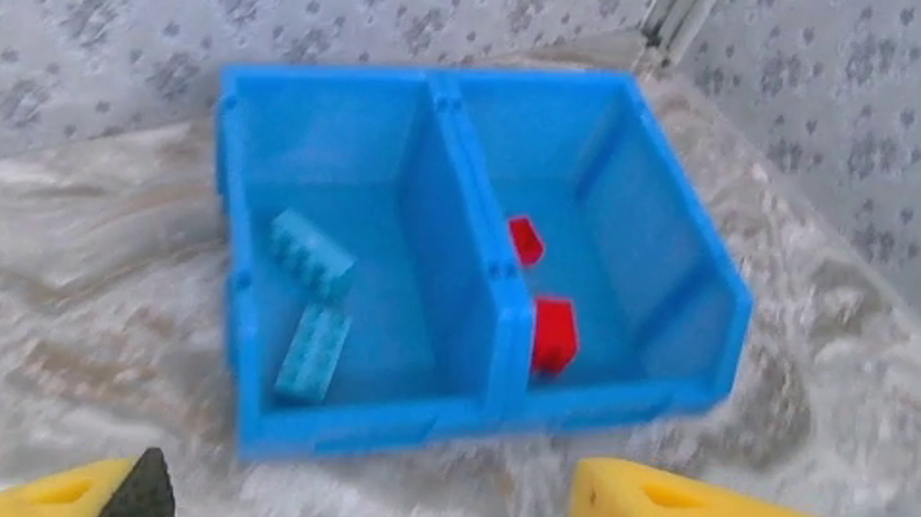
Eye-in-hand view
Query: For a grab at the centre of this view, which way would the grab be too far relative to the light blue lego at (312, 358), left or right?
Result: right
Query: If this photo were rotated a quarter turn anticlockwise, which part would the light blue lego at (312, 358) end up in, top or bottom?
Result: bottom
